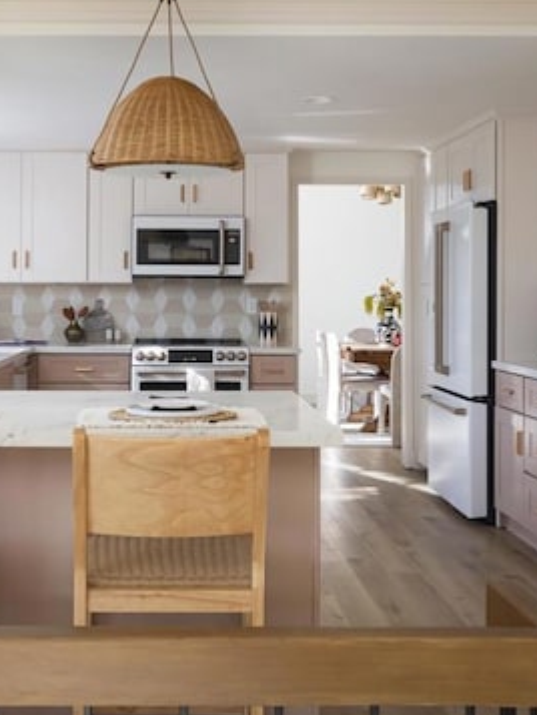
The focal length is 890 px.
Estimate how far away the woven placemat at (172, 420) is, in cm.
240.3
